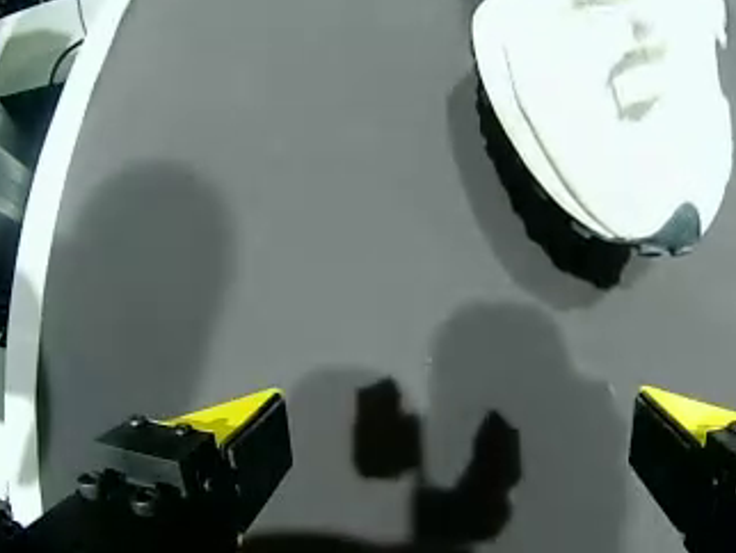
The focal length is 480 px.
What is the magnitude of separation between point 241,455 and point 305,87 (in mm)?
255

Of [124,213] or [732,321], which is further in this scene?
[124,213]

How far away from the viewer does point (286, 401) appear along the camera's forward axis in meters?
0.245

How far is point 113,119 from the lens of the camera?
1.007ft

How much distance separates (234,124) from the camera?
0.292m

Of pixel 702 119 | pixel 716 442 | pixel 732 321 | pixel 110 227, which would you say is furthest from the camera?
pixel 110 227

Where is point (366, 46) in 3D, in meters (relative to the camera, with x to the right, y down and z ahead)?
(-0.005, -0.151, 0.297)

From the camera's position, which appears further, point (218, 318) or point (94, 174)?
point (94, 174)

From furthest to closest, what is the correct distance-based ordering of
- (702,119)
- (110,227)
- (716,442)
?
(110,227) → (702,119) → (716,442)

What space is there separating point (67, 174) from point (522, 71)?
0.314 metres

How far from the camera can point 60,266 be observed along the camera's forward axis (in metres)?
0.284

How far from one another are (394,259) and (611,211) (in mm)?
131

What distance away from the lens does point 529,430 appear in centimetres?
23.3

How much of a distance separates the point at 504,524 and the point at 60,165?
1.227ft

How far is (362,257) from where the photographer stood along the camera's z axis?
26.3cm

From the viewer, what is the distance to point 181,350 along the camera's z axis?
26.2 cm

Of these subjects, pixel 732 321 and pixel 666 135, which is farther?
pixel 732 321

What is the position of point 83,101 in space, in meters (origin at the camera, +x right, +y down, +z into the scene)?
(-0.232, -0.127, 0.319)

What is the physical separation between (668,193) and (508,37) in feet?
0.279

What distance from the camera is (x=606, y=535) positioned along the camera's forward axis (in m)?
0.213

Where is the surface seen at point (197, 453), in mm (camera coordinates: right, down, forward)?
(-30, 31, 77)

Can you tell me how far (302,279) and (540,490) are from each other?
6.65 inches

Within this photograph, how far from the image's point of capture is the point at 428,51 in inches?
11.48
